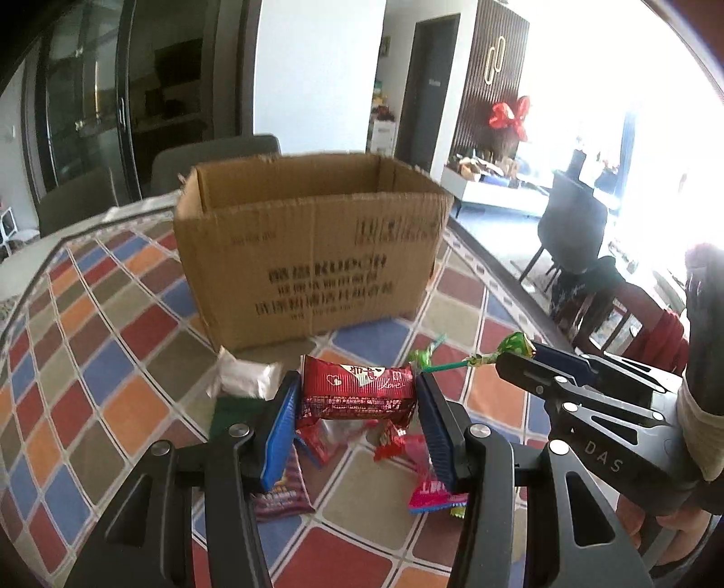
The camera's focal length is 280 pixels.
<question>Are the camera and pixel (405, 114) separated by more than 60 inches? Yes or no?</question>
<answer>yes</answer>
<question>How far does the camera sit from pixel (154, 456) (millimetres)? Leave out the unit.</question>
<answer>55</answer>
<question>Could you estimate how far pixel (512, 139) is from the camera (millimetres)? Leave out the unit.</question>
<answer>2010</answer>
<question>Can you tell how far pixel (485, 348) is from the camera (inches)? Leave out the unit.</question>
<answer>12</answer>
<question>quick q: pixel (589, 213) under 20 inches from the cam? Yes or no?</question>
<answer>no</answer>
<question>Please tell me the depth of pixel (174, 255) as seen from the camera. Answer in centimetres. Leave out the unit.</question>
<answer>37</answer>
